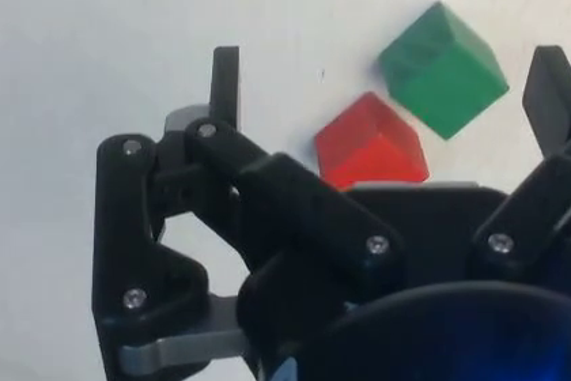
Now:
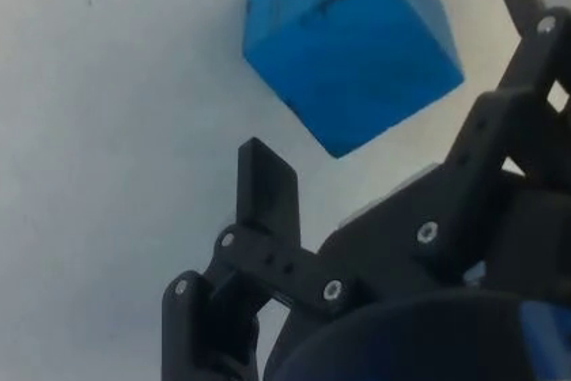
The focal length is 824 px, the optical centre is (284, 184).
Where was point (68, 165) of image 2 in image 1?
out of view
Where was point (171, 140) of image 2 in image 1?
out of view
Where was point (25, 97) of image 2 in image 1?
out of view
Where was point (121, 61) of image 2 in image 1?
out of view
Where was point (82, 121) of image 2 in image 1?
out of view
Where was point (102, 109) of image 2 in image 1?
out of view
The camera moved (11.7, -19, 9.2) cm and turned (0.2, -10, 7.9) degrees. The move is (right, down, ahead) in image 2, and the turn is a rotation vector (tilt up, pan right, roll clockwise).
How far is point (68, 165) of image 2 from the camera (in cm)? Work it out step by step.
Same point in image 1: out of view, so can't triangulate
Depth: about 33.2 cm
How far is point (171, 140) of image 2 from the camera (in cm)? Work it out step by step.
Same point in image 1: out of view, so can't triangulate
Depth: about 32.4 cm
